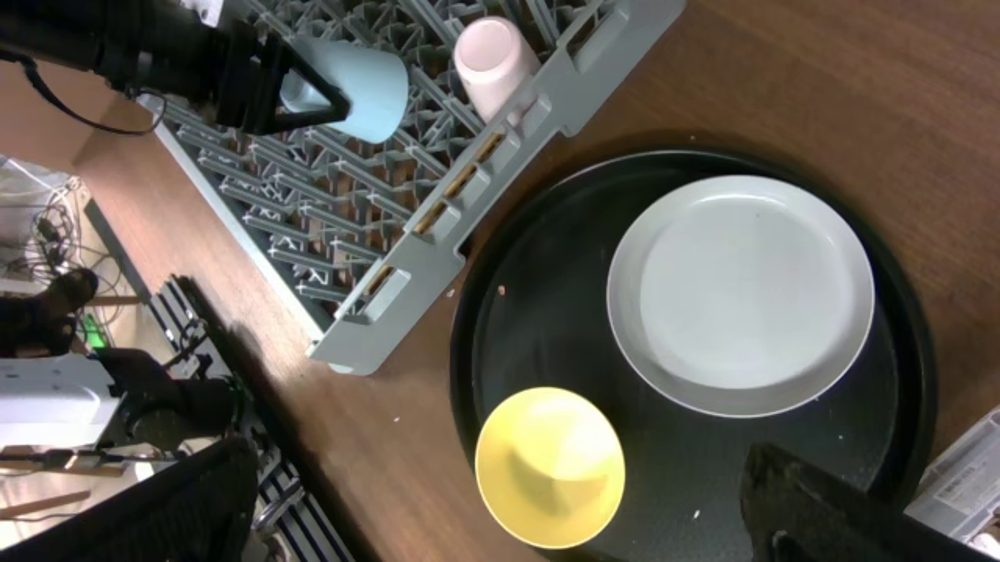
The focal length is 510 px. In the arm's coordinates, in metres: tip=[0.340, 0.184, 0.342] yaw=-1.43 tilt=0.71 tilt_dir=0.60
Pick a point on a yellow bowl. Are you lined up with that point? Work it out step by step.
Yellow bowl: at (550, 459)
Spot straight below the gripper: (649, 400)
Gap right in the image ≈ -0.084 m
Gap up in the image ≈ -0.052 m
Image right, in the arm's axes = (cos(yaw), sin(yaw)) = (cos(-1.43), sin(-1.43)) = (0.140, -0.990)
Image up, in the arm's axes = (-sin(yaw), cos(yaw)) = (0.990, 0.140)
Move = gap right × image right + gap up × image up = -0.084 × (0.140, -0.990) + (-0.052) × (0.990, 0.140) = (-0.063, 0.076) m
New position = tip + move = (0.340, 0.184) + (-0.063, 0.076) = (0.277, 0.260) m
Length of the move = √((-0.063)² + 0.076²) = 0.099 m
Lined up (within 0.02 m)? 0.099 ≥ 0.02, so no
